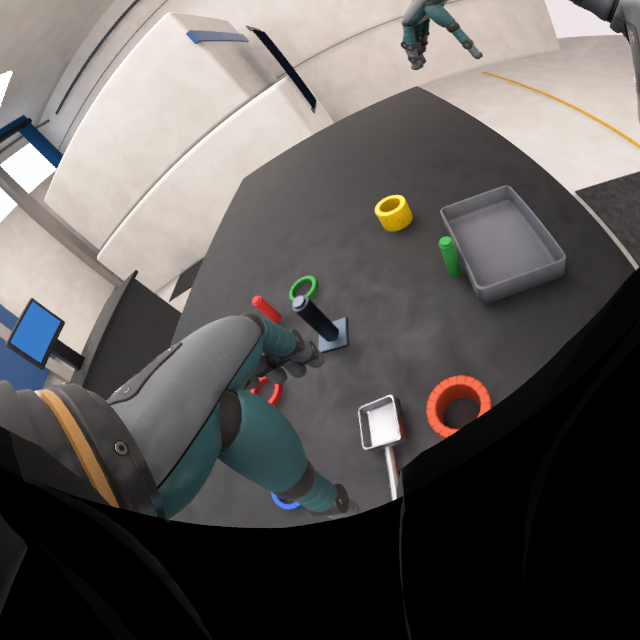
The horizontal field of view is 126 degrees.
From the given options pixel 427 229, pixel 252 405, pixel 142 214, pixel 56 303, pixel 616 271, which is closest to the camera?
pixel 252 405

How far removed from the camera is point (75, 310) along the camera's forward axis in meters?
3.914

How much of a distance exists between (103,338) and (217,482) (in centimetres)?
219.9

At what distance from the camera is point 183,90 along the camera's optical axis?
6.229ft

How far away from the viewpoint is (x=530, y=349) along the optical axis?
266 mm

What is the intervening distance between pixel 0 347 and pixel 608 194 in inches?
260.88

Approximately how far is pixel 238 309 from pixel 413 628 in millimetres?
653

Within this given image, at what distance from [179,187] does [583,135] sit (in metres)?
3.855

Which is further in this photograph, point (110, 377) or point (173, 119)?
point (173, 119)

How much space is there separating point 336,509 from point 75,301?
5.875m

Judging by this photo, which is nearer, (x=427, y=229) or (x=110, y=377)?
(x=427, y=229)

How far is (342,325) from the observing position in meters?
0.433

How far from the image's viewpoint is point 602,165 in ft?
3.503

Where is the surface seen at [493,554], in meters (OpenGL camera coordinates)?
(0.019, -0.026, -0.021)

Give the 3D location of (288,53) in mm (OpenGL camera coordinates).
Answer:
(-474, 4012, -3046)

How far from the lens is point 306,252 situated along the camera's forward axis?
24.08 inches

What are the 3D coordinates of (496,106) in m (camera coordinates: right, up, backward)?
(1.823, 2.205, -2.027)

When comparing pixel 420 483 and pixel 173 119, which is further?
pixel 173 119

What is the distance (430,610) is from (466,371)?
321 mm

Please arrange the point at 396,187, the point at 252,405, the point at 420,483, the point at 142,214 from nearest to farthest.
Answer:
the point at 420,483 < the point at 252,405 < the point at 396,187 < the point at 142,214

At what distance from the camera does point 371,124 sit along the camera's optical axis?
884mm

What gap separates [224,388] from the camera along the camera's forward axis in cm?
9.4

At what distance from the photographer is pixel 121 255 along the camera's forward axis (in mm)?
3409
